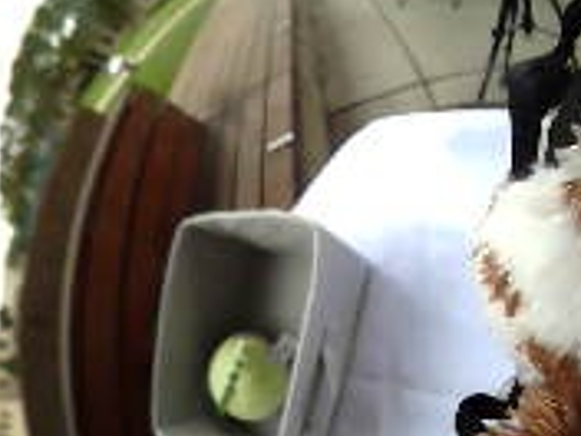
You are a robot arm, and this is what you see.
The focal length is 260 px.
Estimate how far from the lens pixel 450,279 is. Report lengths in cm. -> around 27.4 cm
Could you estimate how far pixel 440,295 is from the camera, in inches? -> around 10.8 in
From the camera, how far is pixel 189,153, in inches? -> around 52.0 in
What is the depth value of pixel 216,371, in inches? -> around 12.3 in
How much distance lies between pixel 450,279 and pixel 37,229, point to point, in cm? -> around 144.5 cm
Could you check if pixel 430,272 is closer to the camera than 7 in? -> no
